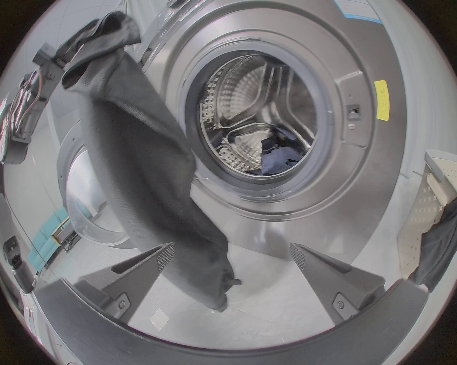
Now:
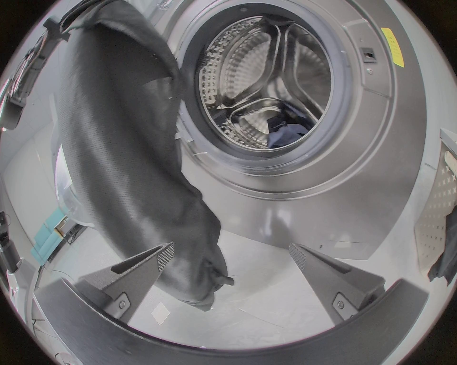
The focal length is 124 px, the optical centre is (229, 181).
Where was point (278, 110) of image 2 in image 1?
[271, 133]
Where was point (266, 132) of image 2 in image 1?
[260, 152]
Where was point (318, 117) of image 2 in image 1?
[306, 141]
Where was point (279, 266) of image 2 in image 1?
[272, 272]
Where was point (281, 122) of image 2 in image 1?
[273, 145]
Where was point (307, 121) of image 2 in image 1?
[297, 143]
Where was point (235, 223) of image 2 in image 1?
[233, 235]
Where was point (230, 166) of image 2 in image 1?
[230, 192]
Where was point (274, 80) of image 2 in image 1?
[268, 104]
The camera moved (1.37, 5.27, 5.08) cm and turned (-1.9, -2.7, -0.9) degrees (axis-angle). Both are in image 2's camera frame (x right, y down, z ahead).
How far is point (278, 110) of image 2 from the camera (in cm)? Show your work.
In image 1: (271, 133)
Lens distortion: too large to triangulate
Depth by eye ≈ 39.9 cm
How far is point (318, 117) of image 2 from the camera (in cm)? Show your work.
In image 1: (306, 141)
Lens distortion: too large to triangulate
Depth by eye ≈ 33.5 cm
